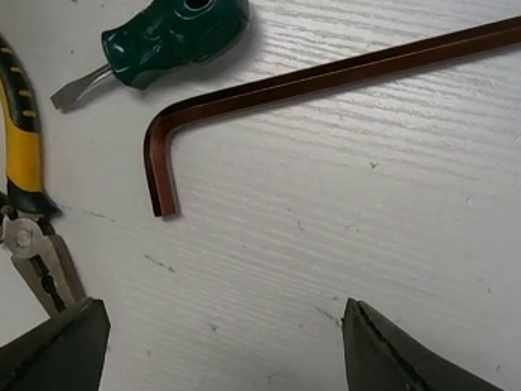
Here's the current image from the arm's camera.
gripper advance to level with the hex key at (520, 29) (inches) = 5.0
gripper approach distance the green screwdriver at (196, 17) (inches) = 5.1
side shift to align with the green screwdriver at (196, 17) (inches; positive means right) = -0.6
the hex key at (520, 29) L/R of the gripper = right
